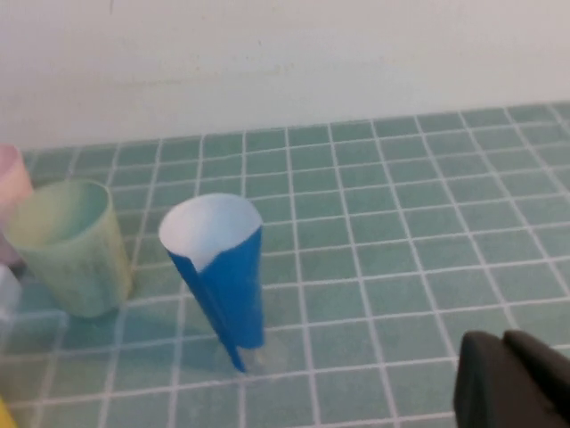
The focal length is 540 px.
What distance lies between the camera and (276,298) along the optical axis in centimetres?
43.8

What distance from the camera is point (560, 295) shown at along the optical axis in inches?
16.39

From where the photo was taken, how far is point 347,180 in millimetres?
551

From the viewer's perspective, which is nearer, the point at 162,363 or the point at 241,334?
the point at 241,334

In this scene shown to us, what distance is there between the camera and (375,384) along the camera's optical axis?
37.1 centimetres

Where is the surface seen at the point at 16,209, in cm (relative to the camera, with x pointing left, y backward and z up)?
(20.2, -41.9, 0.9)

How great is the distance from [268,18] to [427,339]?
14.42 inches

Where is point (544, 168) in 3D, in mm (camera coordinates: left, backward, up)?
(-265, -540, 52)

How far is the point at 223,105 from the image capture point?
628mm

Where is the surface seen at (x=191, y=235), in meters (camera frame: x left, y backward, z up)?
(0.054, -0.331, -0.009)

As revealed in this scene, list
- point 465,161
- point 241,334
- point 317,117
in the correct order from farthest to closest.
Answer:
point 317,117, point 465,161, point 241,334

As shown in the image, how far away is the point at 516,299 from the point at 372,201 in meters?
0.160

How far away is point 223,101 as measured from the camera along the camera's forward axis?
0.625 m

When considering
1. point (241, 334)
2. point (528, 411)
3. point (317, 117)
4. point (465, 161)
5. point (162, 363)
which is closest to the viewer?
point (528, 411)

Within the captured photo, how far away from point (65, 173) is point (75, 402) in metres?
0.300

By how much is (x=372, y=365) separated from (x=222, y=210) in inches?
6.13

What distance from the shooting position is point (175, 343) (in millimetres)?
413

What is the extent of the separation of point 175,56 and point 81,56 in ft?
0.327

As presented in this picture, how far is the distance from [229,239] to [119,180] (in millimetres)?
290

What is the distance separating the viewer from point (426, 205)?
51.2 cm

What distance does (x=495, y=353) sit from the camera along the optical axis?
100mm

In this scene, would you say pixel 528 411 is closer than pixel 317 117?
Yes

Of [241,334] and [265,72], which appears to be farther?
[265,72]
